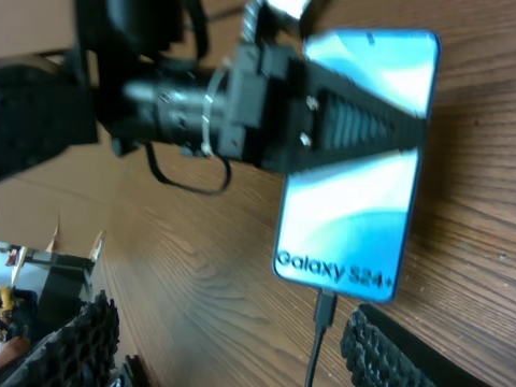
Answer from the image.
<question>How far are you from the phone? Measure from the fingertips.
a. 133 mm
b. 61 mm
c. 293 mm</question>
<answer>a.</answer>
